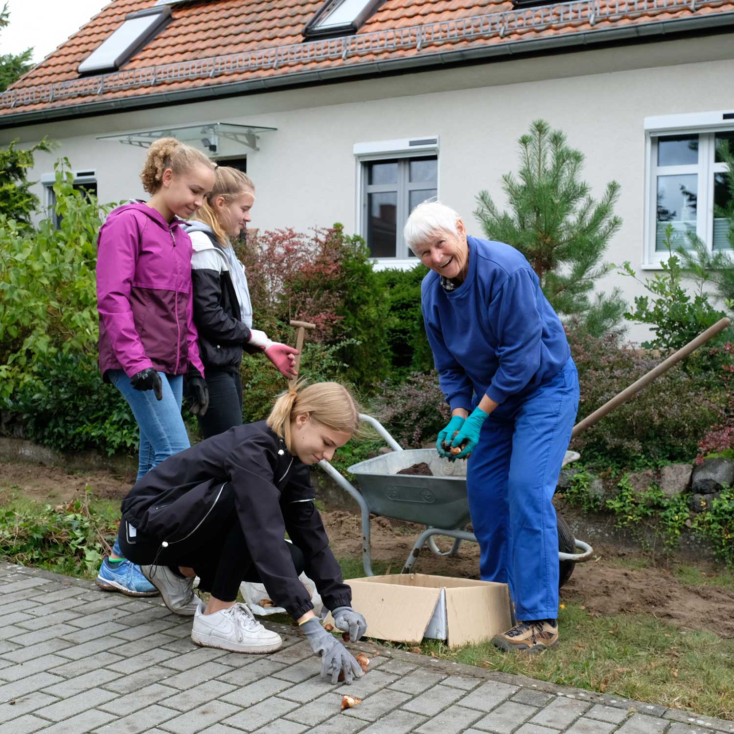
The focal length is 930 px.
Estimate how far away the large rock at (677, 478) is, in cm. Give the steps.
Endpoints: (674, 463), (674, 496)
Physical size ≈ 19.2 cm
Size in the image = 496 - 463 = 33 px
Depth = focal length · physical size / size in the image = 930 · 19.2 / 33 = 541.1 cm
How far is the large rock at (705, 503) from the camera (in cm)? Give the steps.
Endpoints: (688, 499), (718, 497)
Physical size ≈ 17.3 cm
Size in the image = √((718 - 688)² + (499 - 497)²) = 30 px
Depth = focal length · physical size / size in the image = 930 · 17.3 / 30 = 536.3 cm
